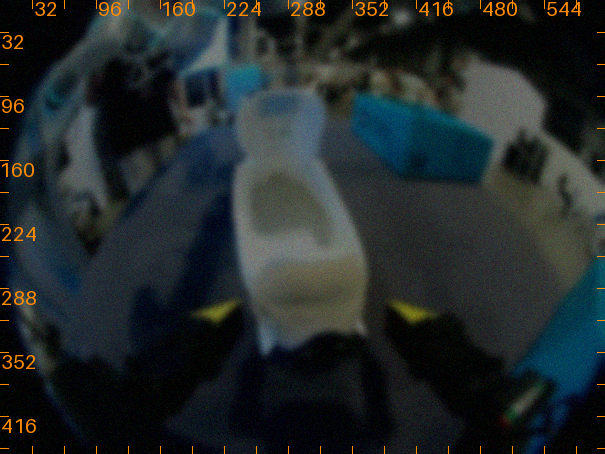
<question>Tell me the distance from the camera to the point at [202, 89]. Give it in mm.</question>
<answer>3121 mm.</answer>
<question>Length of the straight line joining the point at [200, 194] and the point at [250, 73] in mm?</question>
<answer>3009 mm.</answer>
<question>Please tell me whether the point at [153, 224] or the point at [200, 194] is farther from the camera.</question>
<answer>The point at [200, 194].</answer>
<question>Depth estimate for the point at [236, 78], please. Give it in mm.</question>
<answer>2152 mm.</answer>
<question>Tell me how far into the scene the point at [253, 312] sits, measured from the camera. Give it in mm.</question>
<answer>178 mm.</answer>
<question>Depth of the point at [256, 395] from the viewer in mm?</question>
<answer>121 mm.</answer>
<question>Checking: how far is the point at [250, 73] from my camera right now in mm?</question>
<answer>2135 mm.</answer>
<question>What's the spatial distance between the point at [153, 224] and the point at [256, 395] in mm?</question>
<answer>317 mm.</answer>
